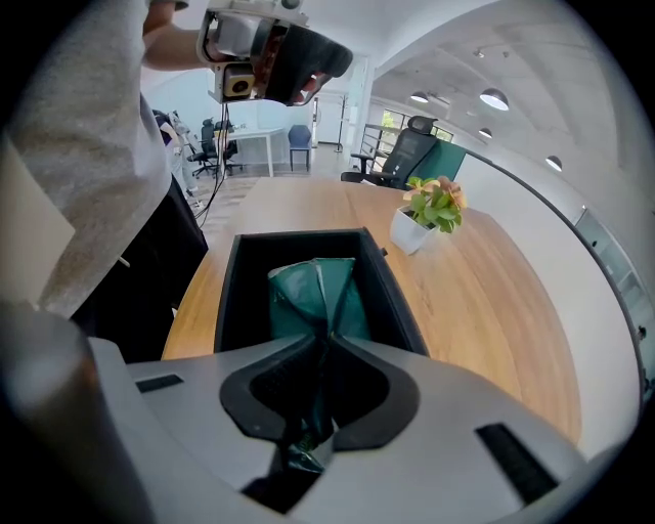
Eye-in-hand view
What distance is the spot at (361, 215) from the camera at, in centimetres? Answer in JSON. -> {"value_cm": 34.2}
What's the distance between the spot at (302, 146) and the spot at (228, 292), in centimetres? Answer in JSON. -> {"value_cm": 322.5}
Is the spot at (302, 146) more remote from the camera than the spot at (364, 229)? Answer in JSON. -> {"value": true}
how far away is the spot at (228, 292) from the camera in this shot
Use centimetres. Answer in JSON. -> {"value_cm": 9.9}
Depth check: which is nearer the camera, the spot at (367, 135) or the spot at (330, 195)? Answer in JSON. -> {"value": "spot at (330, 195)"}
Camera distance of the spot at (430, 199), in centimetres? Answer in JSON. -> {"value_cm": 19.5}
